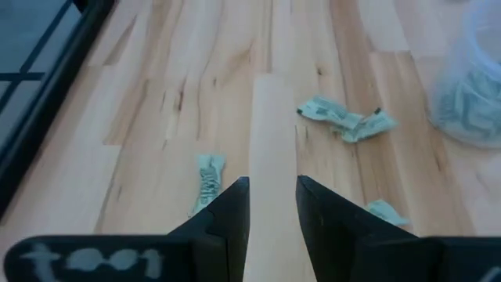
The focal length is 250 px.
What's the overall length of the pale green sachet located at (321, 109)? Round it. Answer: 5 centimetres
